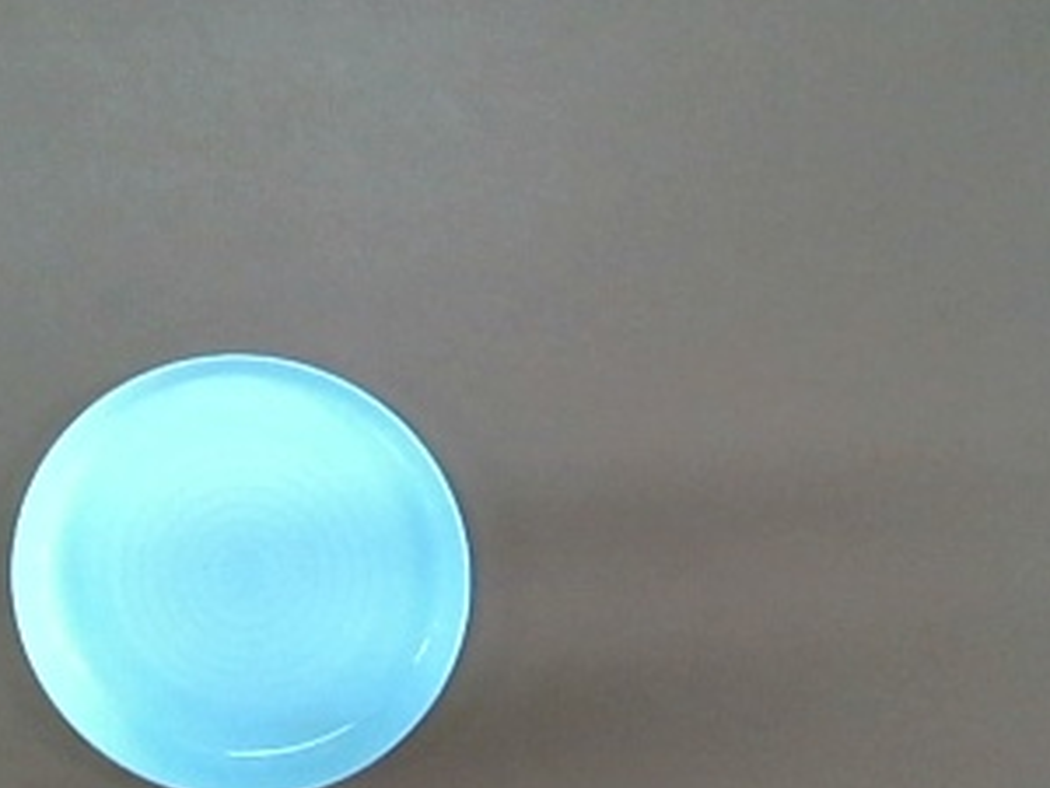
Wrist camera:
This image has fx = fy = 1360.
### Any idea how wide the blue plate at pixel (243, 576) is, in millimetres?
approximately 185 millimetres

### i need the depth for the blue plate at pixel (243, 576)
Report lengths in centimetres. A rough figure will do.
approximately 56 centimetres

